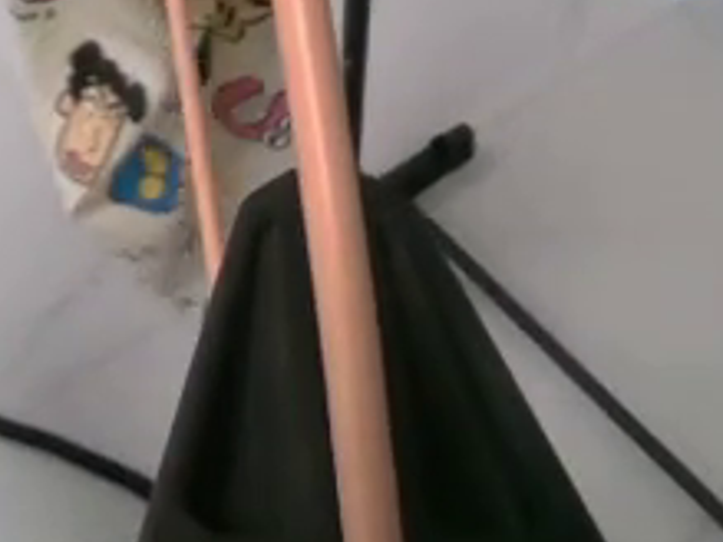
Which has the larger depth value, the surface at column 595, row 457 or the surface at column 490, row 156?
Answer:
the surface at column 490, row 156
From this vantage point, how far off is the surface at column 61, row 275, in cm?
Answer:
127 cm
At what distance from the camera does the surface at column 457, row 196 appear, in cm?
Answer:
135 cm
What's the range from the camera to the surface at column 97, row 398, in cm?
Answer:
120 cm
